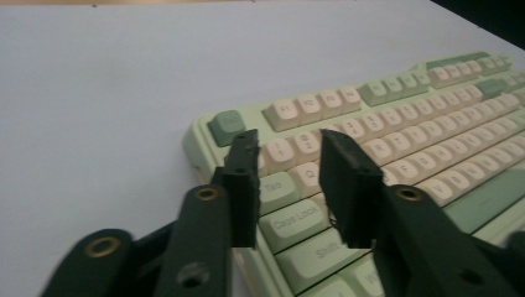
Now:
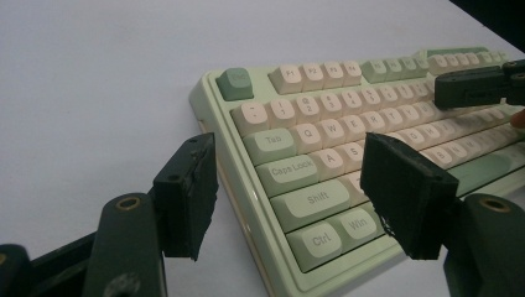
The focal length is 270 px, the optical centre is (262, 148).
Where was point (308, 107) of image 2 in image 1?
[308, 143]
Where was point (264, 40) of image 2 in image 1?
[256, 70]
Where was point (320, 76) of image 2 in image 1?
[316, 107]
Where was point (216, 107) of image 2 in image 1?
[209, 154]
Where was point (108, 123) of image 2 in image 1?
[98, 181]
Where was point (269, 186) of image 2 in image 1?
[273, 241]
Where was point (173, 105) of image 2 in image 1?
[167, 153]
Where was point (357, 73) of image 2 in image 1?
[355, 99]
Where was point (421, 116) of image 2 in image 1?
[429, 137]
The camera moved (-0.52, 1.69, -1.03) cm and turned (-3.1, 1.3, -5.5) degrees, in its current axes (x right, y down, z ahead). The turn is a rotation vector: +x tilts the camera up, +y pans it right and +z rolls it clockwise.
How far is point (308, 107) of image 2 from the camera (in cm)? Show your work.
Match in image 1: (308, 143)
Lens distortion: small
Corrected for the turn = (308, 143) rotated by (3.1, -1.3, 5.5) degrees = (303, 133)
Parallax in y = 133 - 107 = 26 px
Pixels from centre = 133 - 148 = -15 px
Depth = (focal length · move down - pixels from centre · move ahead) / parallax = (270 · 1.69 - (-15) · (-1.03)) / 26 = (456.3 - 15.45) / 26 = 440.85 / 26 = 17.0 cm
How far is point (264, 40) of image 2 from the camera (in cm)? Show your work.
Match in image 1: (256, 70)
Lens distortion: small
Corrected for the turn = (256, 70) rotated by (3.1, -1.3, 5.5) degrees = (258, 53)
Parallax in y = 53 - 40 = 13 px
Pixels from centre = 53 - 148 = -95 px
Depth = (focal length · move down - pixels from centre · move ahead) / parallax = (270 · 1.69 - (-95) · (-1.03)) / 13 = (456.3 - 97.85) / 13 = 358.45 / 13 = 27.6 cm
